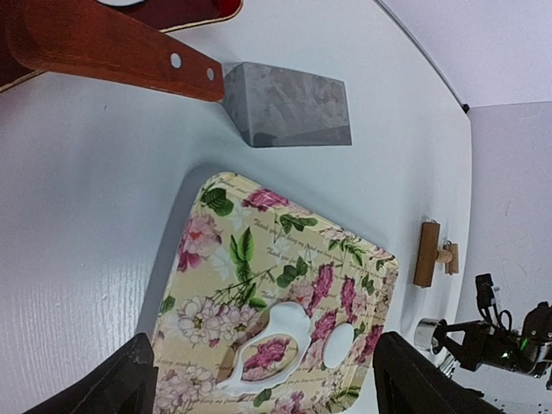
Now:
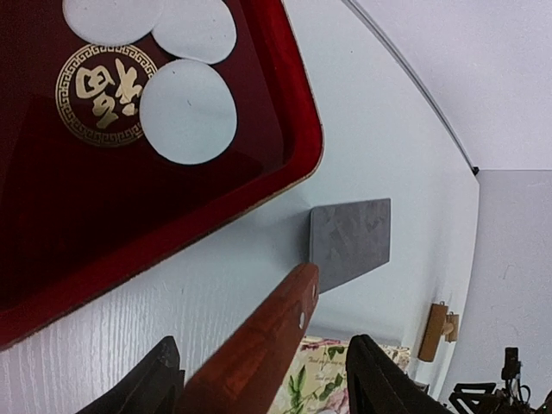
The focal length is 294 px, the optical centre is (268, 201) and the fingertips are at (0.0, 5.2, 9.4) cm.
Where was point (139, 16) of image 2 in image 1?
out of view
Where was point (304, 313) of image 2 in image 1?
[182, 60]
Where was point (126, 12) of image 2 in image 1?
out of view
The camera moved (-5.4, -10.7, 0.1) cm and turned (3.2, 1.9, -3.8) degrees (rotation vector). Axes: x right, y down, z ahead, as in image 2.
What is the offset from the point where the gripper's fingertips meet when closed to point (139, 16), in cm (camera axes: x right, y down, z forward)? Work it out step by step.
Match in image 1: out of view, so can't triangulate
Depth by eye: about 12.2 cm
Right of the camera: about -6.8 cm
Down from the camera: about -9.7 cm
Offset = (right, down, depth) - fingertips = (-6.8, -9.7, 12.2) - (0.0, 5.2, 9.4) = (-6.8, -14.9, 2.8) cm
Between the fingers? no
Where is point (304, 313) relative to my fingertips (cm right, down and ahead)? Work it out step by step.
Match in image 1: (182, 60)
Lens distortion: too large to triangulate
Depth by eye: about 12.0 cm
Right of the camera: about 1.6 cm
Down from the camera: about 4.8 cm
Offset = (right, down, depth) - fingertips = (1.6, 4.8, 12.0) - (0.0, 5.2, 9.4) = (1.6, -0.4, 2.6) cm
Between the fingers? no
